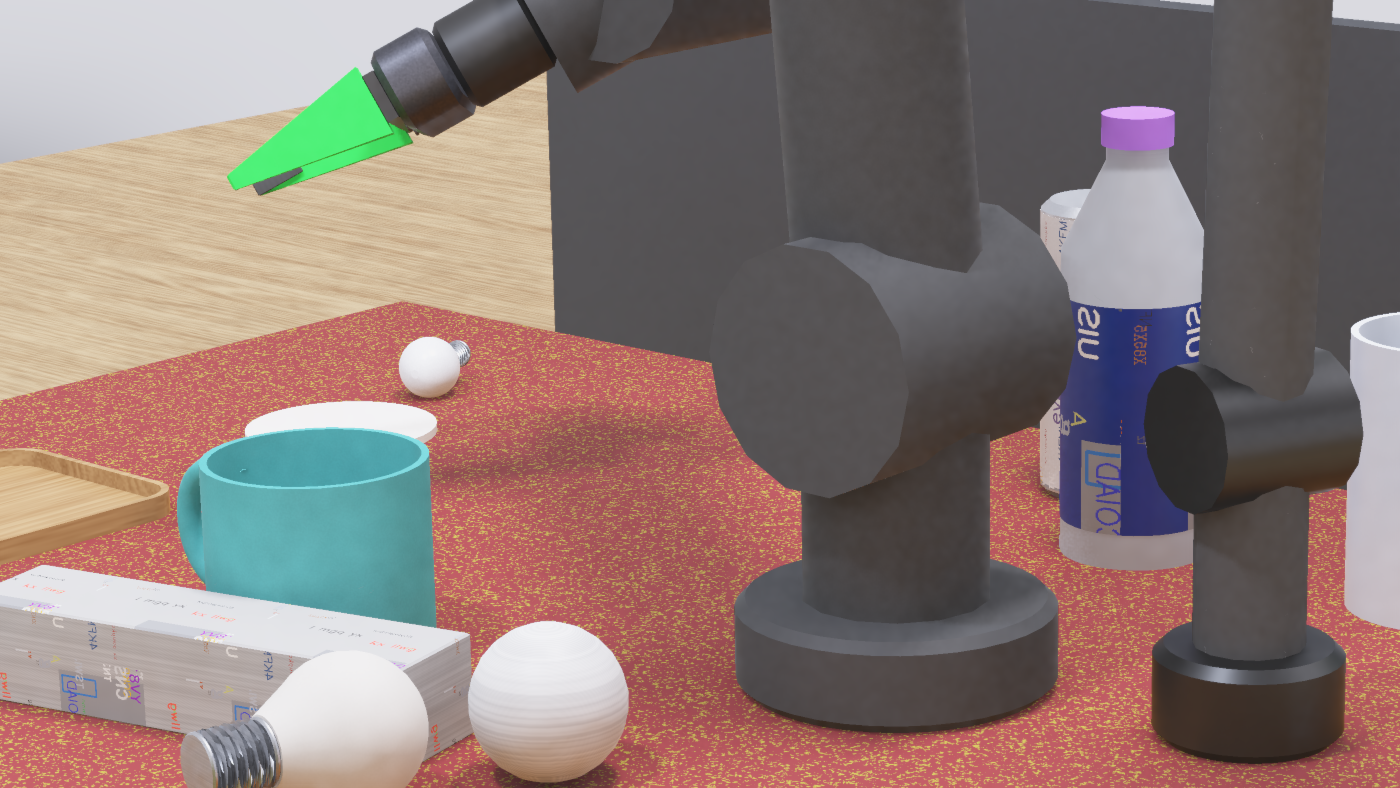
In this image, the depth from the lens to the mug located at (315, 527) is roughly 133 centimeters.
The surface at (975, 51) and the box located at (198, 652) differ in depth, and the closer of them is the box located at (198, 652).
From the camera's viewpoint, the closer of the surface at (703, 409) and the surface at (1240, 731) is the surface at (1240, 731).
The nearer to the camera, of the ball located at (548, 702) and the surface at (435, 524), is the ball located at (548, 702).
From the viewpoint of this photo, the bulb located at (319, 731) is 120 centimeters away.
